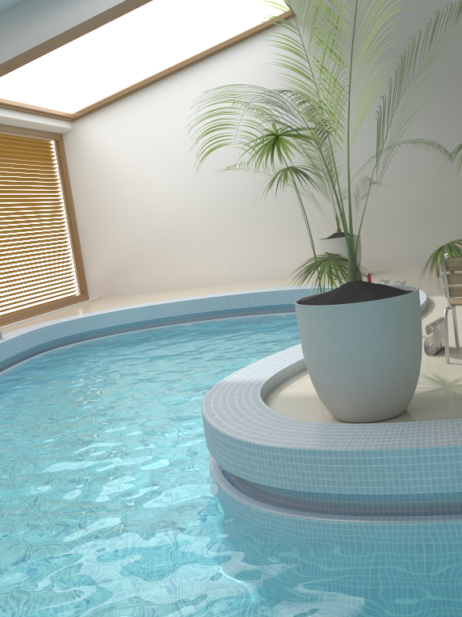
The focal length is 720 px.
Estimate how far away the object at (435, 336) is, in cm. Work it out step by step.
Edges: (433, 320), (434, 354)
Physical size ~ 24.1 cm
Size in the image = sqrt((434 - 433)**2 + (354 - 320)**2) = 34 px
Distance = focal length * physical size / size in the image = 720 * 24.1 / 34 = 510.4 cm
